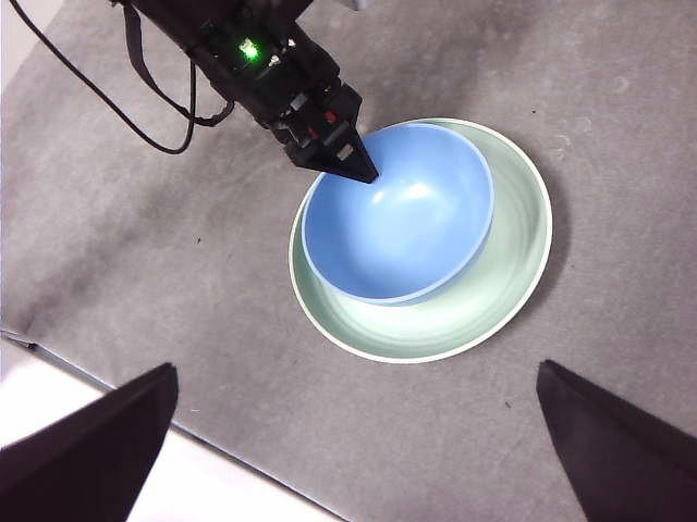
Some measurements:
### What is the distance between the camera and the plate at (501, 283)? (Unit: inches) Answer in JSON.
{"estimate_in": 13.6}

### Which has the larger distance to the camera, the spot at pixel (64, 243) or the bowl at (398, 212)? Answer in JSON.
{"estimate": "spot at pixel (64, 243)"}

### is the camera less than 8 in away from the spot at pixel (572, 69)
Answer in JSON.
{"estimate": false}

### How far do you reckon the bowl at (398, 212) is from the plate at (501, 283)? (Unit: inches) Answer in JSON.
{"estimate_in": 3.9}

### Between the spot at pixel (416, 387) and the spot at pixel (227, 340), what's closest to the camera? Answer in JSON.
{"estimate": "spot at pixel (416, 387)"}

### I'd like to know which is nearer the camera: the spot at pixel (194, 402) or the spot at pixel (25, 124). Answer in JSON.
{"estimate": "spot at pixel (194, 402)"}

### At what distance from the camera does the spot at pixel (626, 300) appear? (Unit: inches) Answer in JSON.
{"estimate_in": 12.6}

